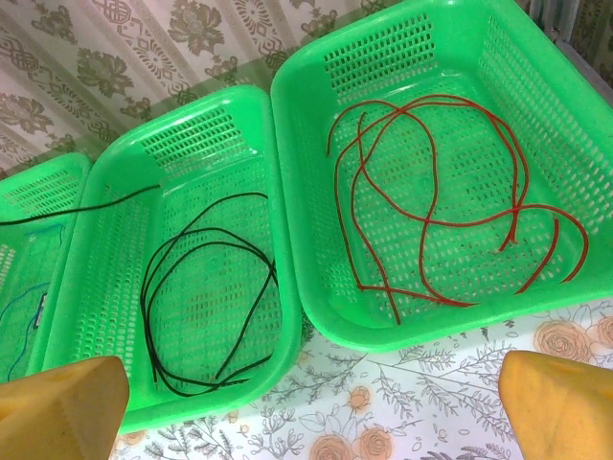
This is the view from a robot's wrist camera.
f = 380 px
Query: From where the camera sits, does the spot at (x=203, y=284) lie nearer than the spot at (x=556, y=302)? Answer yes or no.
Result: no
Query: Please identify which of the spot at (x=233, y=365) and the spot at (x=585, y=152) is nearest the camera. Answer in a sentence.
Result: The nearer one is the spot at (x=585, y=152).
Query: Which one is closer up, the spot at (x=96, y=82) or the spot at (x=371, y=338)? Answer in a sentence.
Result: It's the spot at (x=371, y=338).
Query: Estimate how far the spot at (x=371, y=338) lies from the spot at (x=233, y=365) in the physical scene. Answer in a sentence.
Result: I get 0.190 m.
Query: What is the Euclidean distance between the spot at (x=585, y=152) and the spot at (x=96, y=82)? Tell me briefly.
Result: Somewhere around 0.561 m.
